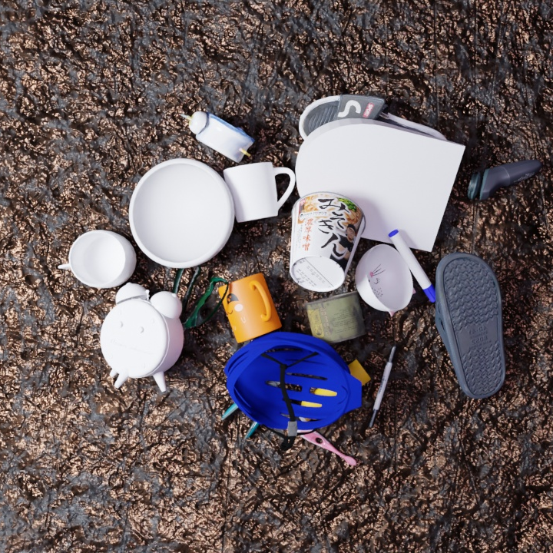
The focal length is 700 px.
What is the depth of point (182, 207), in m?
1.125
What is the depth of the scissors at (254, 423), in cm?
119.8
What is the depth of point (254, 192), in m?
1.133
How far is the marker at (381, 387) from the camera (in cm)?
122.3
